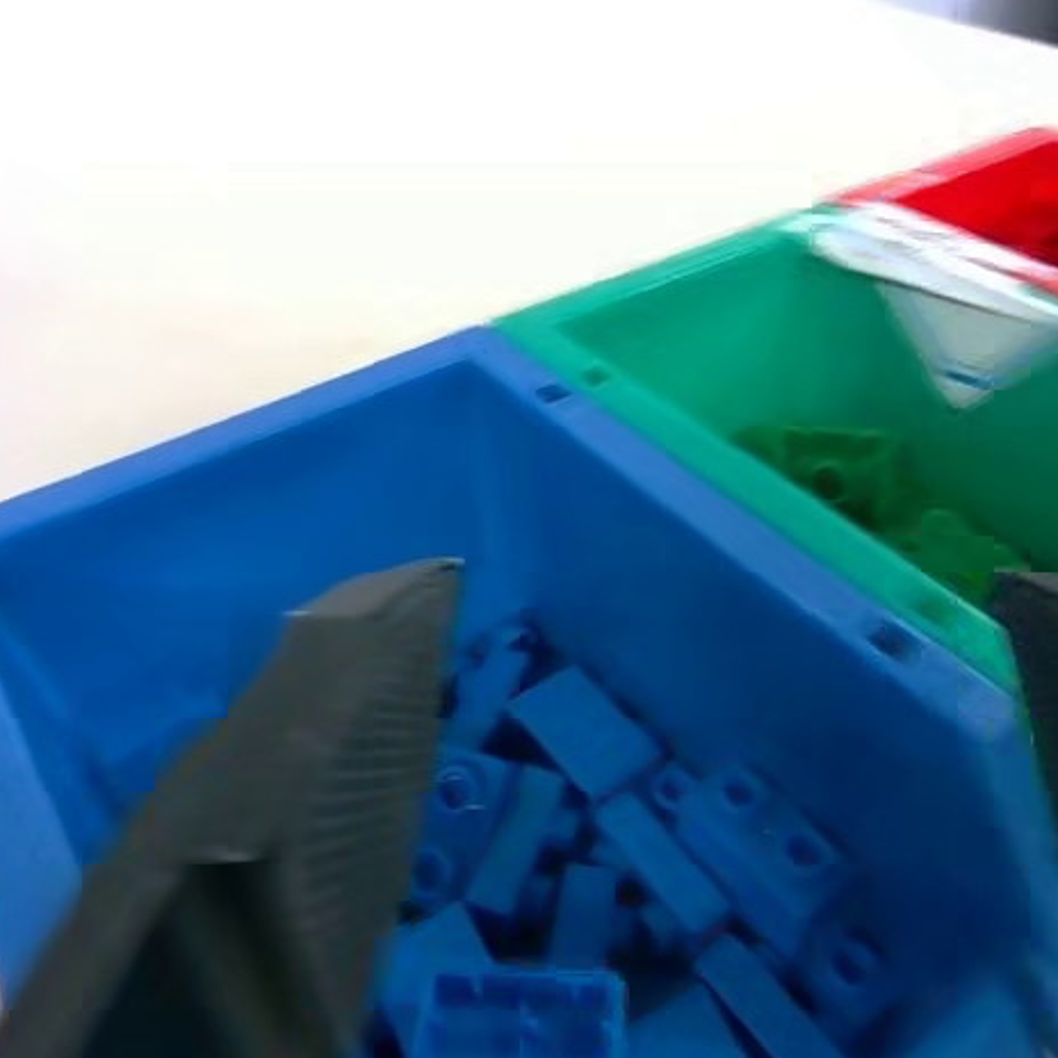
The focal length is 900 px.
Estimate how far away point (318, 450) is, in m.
0.18
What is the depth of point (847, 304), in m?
0.26
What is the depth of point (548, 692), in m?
0.20
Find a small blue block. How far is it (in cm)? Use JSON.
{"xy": [673, 879], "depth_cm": 17.0}
